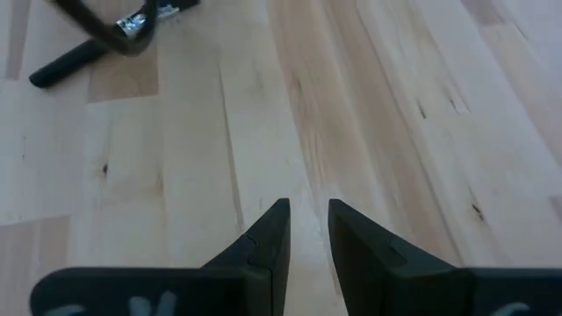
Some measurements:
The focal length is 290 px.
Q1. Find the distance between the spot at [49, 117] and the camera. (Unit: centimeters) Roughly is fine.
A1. 18

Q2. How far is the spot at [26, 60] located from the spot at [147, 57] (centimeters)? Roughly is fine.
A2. 8

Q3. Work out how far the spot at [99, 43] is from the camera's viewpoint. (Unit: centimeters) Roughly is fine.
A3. 20

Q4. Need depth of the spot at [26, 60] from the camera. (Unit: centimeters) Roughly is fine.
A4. 20

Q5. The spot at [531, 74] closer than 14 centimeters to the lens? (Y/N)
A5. N

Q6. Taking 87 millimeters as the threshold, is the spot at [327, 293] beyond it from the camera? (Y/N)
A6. Y

